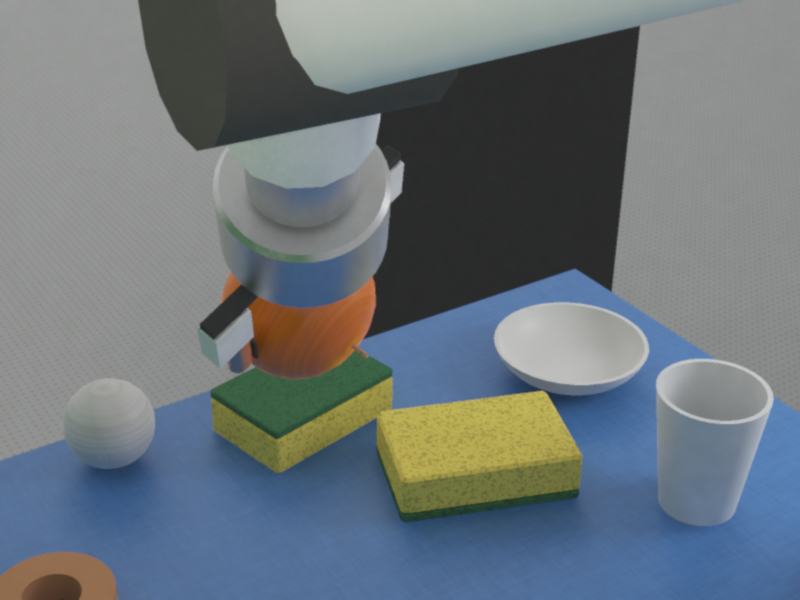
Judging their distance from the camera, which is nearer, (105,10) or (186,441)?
(186,441)

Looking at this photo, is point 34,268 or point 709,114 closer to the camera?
point 34,268

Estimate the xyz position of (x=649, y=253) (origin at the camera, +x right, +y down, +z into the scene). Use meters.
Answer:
(0.581, -0.108, 3.094)

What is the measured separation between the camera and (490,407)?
84.9 cm

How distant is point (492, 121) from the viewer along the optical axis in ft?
7.45

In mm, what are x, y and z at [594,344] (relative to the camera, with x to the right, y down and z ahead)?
(141, 32, 966)

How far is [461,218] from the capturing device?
7.640ft

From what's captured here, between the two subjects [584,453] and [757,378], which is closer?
[757,378]

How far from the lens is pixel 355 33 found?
41.8 cm

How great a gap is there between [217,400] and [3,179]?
2.72 m

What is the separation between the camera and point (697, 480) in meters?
0.78

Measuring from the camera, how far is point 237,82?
44.4 centimetres

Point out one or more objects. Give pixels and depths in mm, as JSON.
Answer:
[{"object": "bowl", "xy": [571, 347], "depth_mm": 966}, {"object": "cup", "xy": [703, 446], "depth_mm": 764}]

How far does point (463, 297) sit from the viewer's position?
7.930ft

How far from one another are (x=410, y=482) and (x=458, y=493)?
1.29 inches

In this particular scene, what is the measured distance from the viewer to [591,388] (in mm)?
890

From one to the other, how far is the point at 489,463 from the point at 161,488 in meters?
0.20

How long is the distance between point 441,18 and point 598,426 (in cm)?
54.4
